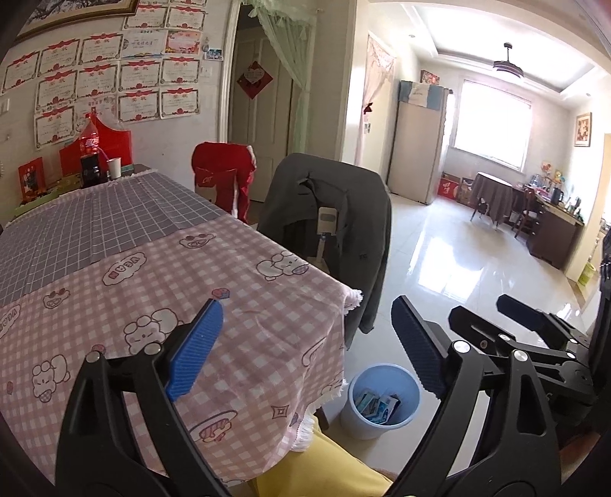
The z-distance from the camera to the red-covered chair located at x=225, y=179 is 99.5 cm.
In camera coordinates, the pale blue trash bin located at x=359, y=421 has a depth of 51.0 cm.
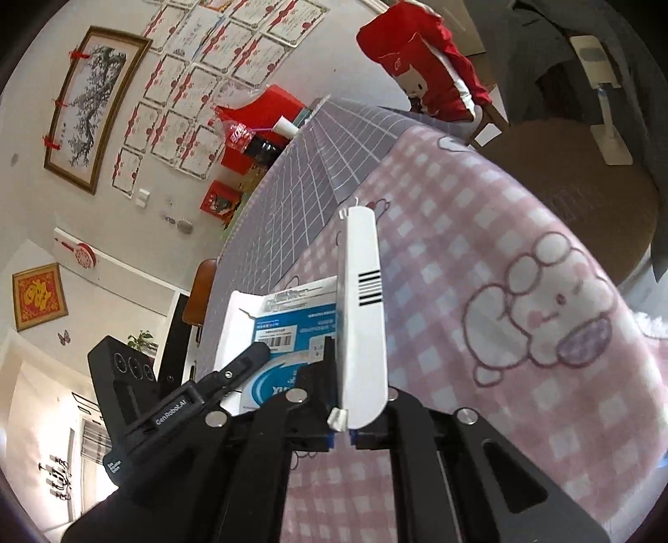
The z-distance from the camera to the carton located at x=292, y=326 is 19.5 cm.
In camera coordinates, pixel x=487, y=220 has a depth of 12.9 cm.
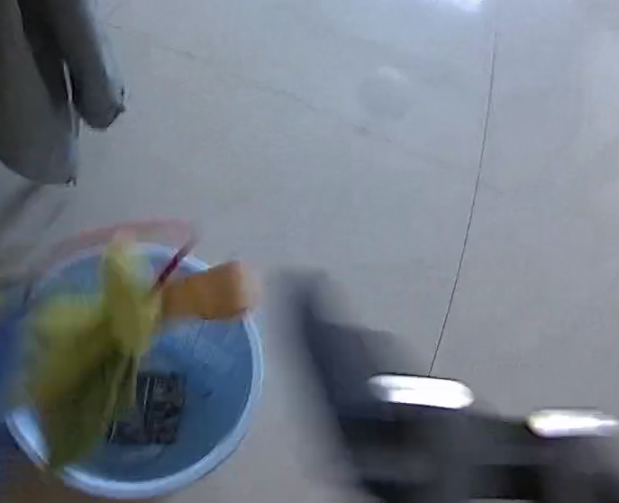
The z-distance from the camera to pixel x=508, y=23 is 124.2 cm.
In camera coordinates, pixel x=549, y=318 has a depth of 90.4 cm.
